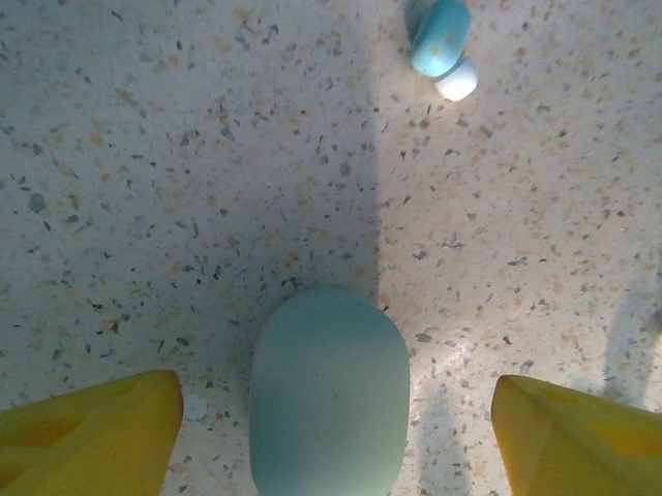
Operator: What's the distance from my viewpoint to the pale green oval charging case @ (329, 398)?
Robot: 0.097m
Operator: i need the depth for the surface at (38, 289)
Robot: 0.109m
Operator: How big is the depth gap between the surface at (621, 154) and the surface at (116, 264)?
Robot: 0.025m
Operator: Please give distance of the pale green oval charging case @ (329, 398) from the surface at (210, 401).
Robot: 0.042m
